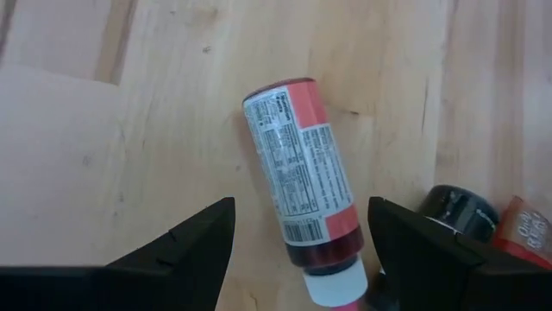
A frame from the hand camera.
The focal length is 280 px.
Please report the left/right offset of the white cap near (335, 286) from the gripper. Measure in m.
0.014m right.
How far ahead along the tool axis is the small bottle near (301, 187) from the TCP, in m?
0.005m.
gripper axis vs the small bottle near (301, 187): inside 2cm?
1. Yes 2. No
1
